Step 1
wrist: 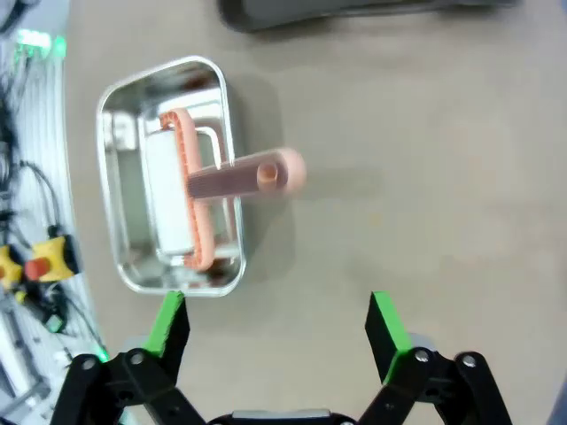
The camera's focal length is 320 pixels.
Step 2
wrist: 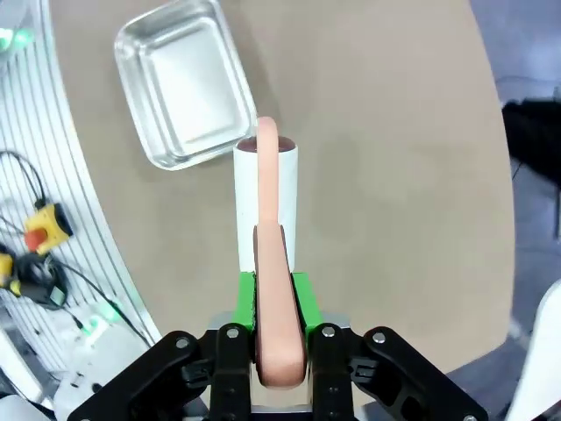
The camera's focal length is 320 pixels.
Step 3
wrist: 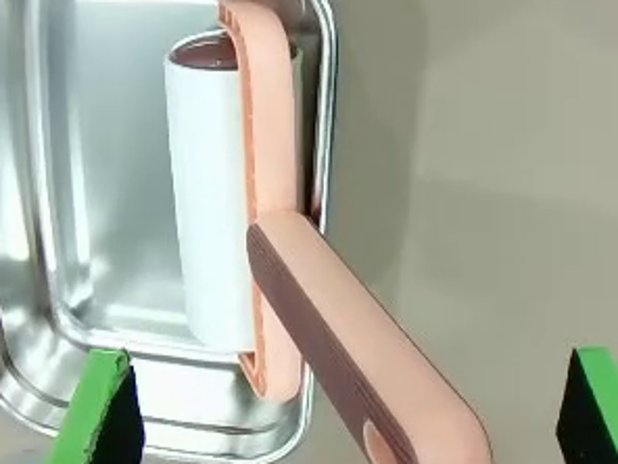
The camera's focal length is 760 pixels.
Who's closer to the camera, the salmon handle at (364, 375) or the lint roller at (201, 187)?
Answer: the salmon handle
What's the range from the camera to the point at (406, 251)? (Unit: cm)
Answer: 28.8 centimetres
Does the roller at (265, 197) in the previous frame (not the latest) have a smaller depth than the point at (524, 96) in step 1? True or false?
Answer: true
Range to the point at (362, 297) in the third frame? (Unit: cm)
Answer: 17.3 centimetres
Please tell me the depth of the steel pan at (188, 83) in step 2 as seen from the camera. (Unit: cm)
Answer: 36.0 centimetres
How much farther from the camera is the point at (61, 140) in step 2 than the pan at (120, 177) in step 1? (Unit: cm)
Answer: 23.2 centimetres
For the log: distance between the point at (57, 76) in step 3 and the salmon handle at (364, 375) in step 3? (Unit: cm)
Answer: 18.3 centimetres
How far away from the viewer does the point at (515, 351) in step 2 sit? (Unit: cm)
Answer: 156.4 centimetres
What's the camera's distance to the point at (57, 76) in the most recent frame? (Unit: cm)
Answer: 27.0 centimetres
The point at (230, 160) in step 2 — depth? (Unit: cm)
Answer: 38.6 centimetres
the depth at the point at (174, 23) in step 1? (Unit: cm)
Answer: 27.7 centimetres
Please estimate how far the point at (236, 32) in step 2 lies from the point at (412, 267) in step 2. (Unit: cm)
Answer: 40.2 centimetres
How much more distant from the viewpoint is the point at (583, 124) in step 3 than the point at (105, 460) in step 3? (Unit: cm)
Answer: 14.0 centimetres
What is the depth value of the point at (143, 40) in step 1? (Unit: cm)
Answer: 28.6 centimetres
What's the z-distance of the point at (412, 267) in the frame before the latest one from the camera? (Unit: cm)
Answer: 43.5 centimetres
